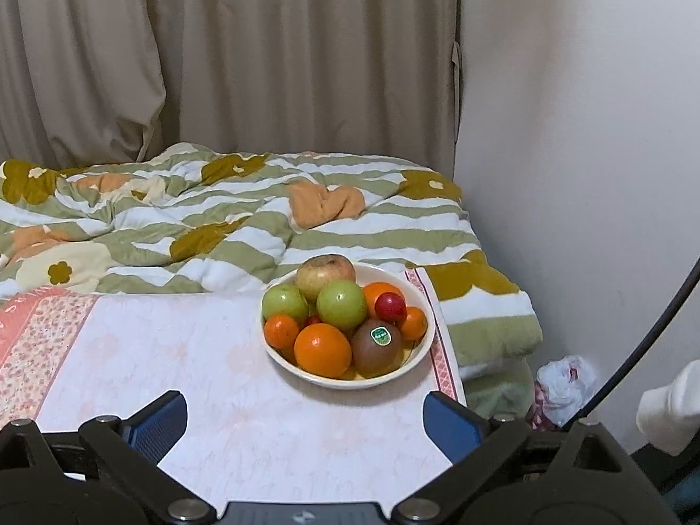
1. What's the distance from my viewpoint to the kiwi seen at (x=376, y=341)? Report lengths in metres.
~0.391 m.
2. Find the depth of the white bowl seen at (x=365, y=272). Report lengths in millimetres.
~505 mm.
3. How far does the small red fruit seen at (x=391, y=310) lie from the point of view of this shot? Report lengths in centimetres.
~40.6 cm.
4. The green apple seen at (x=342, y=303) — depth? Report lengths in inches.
~16.0 in.
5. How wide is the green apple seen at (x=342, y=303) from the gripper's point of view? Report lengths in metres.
~0.055 m.
